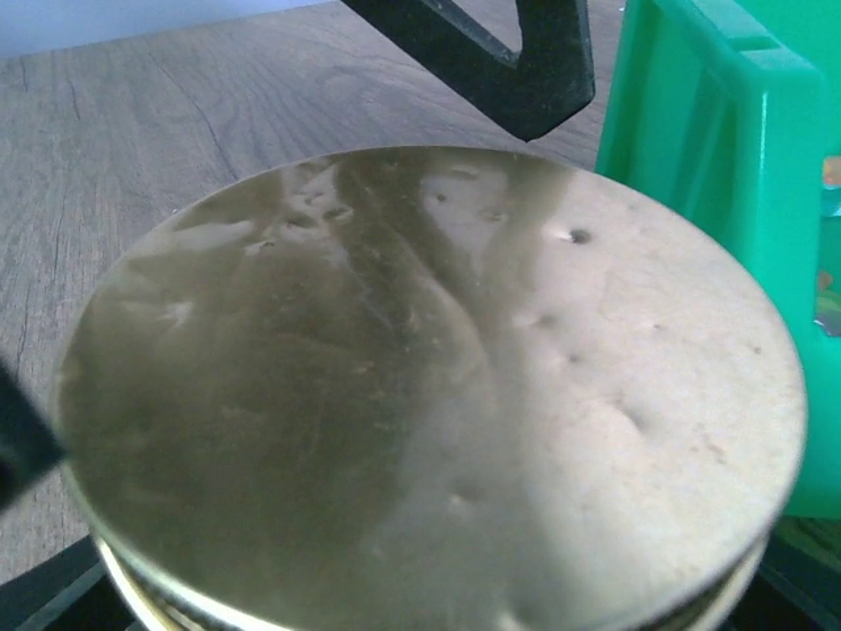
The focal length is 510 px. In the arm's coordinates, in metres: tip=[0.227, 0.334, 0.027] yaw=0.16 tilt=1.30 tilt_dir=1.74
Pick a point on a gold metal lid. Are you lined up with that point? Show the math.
Gold metal lid: at (413, 387)
Going straight down, the gripper lands at: (426, 500)
Gap right in the picture ~ 0.001 m
Gap up in the picture ~ -0.015 m (measured in the arm's xy plane; from this camera angle, the point appears above the landing spot)
Picture right, in the arm's axes = (cos(yaw), sin(yaw)) = (cos(0.16), sin(0.16)) = (0.987, 0.159)
Picture up, in the arm's axes = (-sin(yaw), cos(yaw)) = (-0.159, 0.987)
Move = gap right * picture right + gap up * picture up = 0.001 * (0.987, 0.159) + (-0.015) * (-0.159, 0.987) = (0.003, -0.015) m
Goal = tip + move = (0.227, 0.334) + (0.003, -0.015) = (0.230, 0.319) m
Length of the move = sqrt(0.003**2 + (-0.015)**2) = 0.015 m
Lined up (within 0.02 m)? 0.015 < 0.02, so yes
